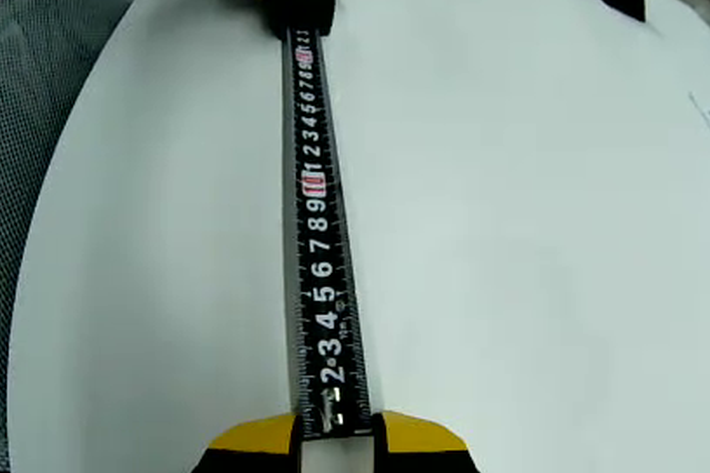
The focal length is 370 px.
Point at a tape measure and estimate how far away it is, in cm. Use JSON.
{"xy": [331, 388], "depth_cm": 11.7}
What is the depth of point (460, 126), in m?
0.19
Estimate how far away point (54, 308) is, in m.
0.14
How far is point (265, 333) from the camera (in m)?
0.14
